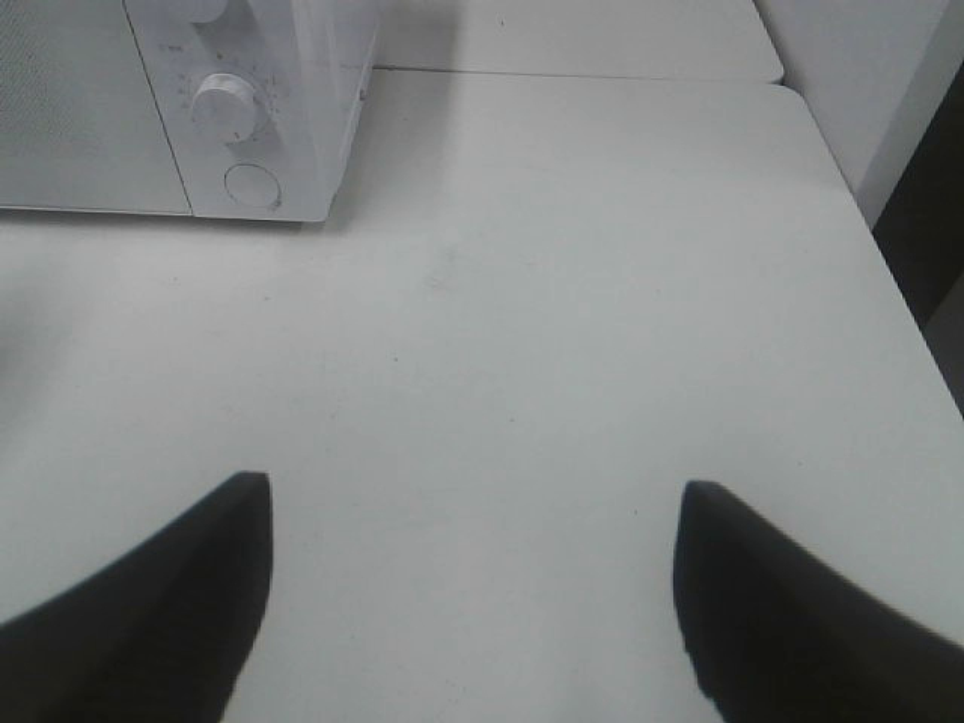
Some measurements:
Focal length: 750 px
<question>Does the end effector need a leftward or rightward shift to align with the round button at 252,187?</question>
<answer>Left.</answer>
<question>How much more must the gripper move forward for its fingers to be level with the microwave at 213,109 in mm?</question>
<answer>362 mm.</answer>
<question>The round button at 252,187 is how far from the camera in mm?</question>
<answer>502 mm.</answer>
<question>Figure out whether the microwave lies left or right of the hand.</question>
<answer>Left.</answer>
